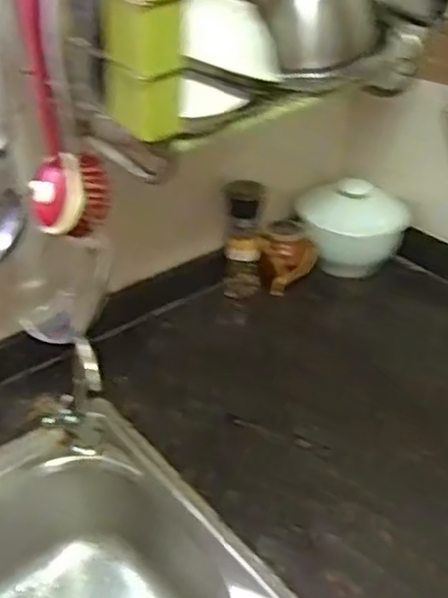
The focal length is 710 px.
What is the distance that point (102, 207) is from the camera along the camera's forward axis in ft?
2.143

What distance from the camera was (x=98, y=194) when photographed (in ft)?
2.135

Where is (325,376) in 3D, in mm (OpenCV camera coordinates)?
(141, 105, 1003)

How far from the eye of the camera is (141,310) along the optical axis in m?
1.067

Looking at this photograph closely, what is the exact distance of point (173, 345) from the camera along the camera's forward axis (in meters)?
1.038

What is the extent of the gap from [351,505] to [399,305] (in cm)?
41.6

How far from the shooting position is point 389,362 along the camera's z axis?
1.053 meters

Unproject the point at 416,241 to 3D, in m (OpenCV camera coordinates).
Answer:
(0.314, -0.097, 1.165)

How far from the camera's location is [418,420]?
0.944m

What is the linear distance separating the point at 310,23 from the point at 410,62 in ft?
0.448

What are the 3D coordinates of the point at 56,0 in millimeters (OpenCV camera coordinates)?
(-133, -238, 541)

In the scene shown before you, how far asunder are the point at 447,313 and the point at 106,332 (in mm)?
520

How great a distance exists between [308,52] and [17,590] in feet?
2.397

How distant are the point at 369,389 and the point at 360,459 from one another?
0.499 feet

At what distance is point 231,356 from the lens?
40.02 inches

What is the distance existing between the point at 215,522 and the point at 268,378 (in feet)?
0.848

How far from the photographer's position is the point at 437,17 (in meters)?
0.842

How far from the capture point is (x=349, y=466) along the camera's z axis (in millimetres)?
847
